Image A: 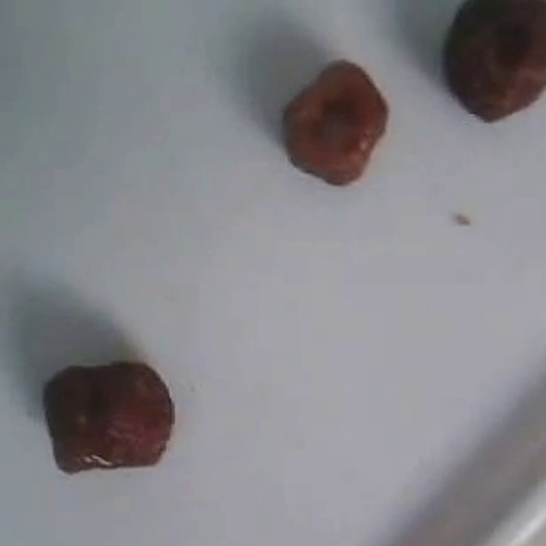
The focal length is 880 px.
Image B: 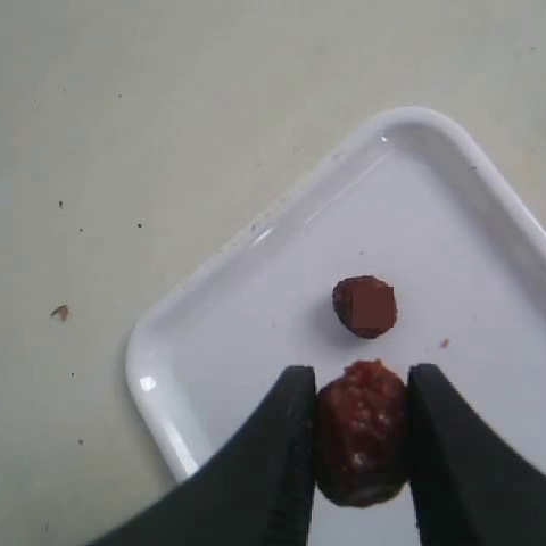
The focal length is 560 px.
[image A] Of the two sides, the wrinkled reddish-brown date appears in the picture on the left.
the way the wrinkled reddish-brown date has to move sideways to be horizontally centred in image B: left.
